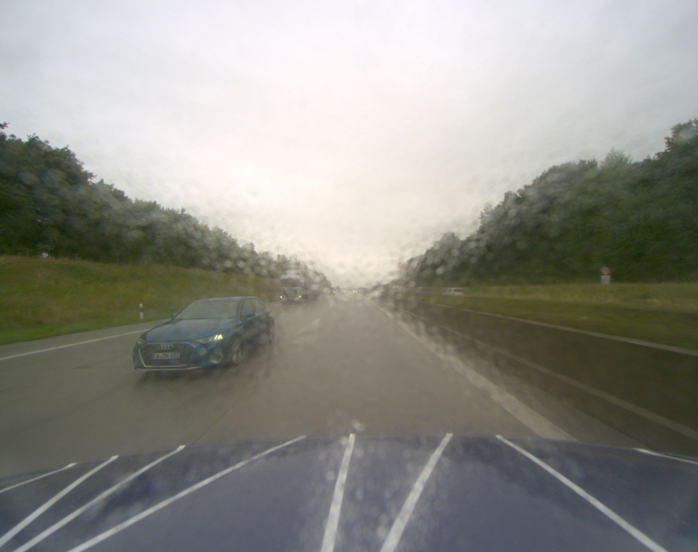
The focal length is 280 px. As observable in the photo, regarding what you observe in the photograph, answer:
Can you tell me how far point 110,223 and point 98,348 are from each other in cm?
3691

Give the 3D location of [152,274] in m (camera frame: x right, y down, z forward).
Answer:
(-21.53, -0.13, 31.68)

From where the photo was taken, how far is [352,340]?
9131 millimetres

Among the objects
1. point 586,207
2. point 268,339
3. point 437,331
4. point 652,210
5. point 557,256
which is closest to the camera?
point 268,339

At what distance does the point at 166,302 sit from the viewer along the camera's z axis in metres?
24.9

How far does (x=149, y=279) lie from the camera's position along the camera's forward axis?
30145 millimetres

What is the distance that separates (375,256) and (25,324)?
22.3m

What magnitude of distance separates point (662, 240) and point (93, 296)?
59676 millimetres

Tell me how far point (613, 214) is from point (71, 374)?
6082cm

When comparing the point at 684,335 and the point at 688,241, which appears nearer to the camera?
the point at 684,335

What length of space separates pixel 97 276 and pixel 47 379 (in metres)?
23.6

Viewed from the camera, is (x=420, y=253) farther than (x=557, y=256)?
No

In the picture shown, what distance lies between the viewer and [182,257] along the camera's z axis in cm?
5964

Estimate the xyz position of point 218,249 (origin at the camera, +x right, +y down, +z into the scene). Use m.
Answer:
(-33.90, -6.79, 75.46)

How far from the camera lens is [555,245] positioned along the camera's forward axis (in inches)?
2501

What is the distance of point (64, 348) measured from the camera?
30.6 ft

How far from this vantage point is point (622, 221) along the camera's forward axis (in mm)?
41064

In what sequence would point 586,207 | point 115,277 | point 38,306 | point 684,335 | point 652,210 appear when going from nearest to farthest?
1. point 684,335
2. point 38,306
3. point 115,277
4. point 652,210
5. point 586,207

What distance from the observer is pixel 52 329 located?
1190cm

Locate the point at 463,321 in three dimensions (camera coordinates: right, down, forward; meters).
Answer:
(2.92, 1.16, 7.15)

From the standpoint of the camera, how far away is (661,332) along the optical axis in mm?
4379

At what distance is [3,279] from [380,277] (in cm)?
2507

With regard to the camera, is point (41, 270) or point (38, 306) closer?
point (38, 306)
